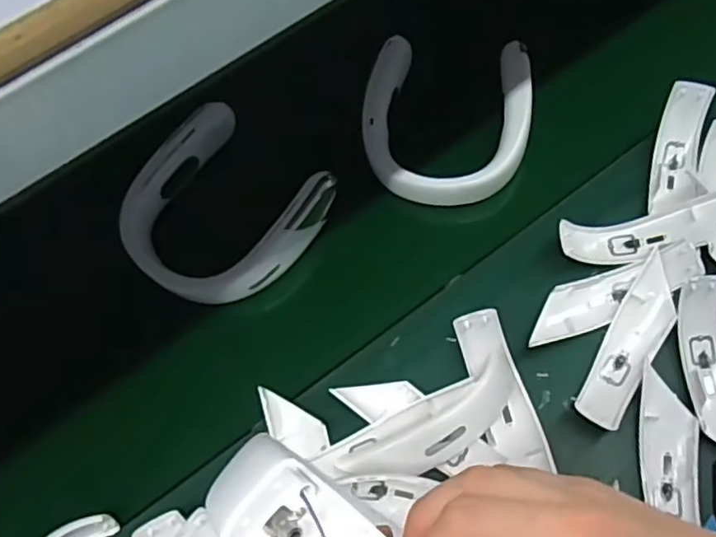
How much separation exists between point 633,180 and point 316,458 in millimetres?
437

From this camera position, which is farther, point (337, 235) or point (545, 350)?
point (337, 235)

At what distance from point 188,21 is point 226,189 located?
0.65 metres

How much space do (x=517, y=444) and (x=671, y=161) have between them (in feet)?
1.16

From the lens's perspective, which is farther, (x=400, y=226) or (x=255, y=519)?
(x=400, y=226)

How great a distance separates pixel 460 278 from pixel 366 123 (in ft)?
0.67

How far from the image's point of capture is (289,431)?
1.961ft

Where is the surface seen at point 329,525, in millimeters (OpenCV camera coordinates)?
(-10, 99, 239)

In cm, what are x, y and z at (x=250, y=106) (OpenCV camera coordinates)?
(-14.1, -22.0, 89.1)

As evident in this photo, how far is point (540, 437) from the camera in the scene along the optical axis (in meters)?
0.55

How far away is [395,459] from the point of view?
1.823 ft

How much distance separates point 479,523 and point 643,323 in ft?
1.52

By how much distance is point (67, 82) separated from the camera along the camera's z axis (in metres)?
0.25

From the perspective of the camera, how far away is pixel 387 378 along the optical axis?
61.3cm

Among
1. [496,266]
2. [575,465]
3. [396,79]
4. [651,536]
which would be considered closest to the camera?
[651,536]

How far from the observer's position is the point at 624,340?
58.5 centimetres

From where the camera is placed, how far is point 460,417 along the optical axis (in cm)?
55.1

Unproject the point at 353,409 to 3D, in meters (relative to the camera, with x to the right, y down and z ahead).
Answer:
(-0.002, 0.136, 0.598)

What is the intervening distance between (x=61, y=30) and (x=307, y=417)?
43.6 cm

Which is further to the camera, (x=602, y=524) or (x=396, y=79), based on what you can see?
(x=396, y=79)

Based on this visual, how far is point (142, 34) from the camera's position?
25.2 centimetres

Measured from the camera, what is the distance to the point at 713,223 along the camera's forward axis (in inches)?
23.40

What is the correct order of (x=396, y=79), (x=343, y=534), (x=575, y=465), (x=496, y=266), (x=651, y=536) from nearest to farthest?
(x=651, y=536), (x=343, y=534), (x=575, y=465), (x=496, y=266), (x=396, y=79)
